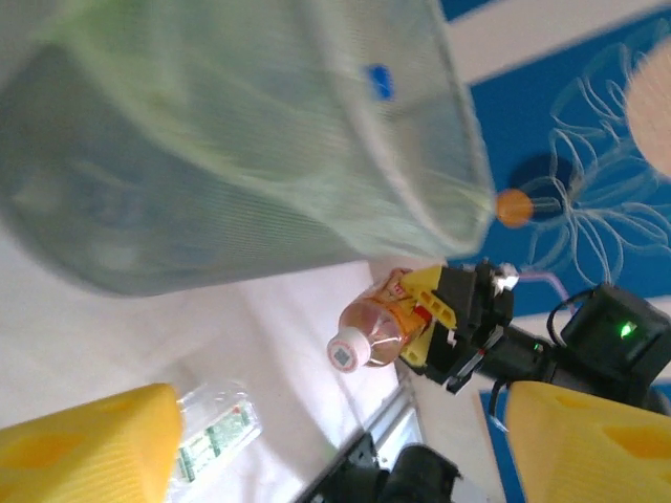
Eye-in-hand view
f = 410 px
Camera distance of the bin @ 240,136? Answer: 15.8 cm
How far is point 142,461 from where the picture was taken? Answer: 7.8 cm
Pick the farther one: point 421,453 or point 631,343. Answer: point 421,453
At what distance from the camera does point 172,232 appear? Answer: 23.8 cm
